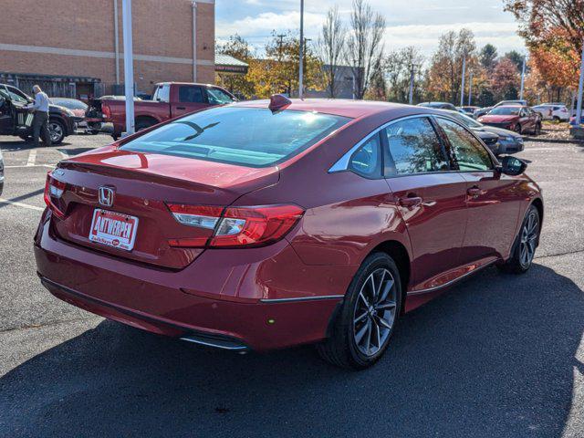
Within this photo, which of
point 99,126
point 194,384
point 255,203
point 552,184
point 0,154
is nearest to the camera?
point 255,203

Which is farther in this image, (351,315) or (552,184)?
(552,184)

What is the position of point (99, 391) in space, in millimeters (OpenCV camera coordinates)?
(-1054, 944, 3115)

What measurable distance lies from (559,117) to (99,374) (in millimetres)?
50742

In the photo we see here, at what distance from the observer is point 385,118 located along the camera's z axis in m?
3.82

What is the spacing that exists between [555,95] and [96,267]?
80.5 metres

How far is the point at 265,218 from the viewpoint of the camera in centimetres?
274

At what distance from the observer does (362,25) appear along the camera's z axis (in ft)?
136

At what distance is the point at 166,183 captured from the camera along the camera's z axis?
287 cm

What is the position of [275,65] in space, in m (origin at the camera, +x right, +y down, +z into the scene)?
(-1.36, -12.39, 45.75)

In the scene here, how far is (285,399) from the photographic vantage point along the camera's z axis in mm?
3139

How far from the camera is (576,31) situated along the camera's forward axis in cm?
2992

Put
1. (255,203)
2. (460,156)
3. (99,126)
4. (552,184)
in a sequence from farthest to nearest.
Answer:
(99,126)
(552,184)
(460,156)
(255,203)

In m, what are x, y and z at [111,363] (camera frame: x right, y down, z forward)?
(-1.09, 0.88, 3.44)

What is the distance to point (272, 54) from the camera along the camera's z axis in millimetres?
47875

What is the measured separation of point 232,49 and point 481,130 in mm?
46219

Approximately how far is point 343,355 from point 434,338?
1041mm

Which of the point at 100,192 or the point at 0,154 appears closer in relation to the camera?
the point at 100,192

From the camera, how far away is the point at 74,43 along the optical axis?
1495 inches

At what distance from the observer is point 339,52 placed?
1676 inches

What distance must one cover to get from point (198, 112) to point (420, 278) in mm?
2091

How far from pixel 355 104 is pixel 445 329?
5.85ft

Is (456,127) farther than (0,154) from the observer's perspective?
No
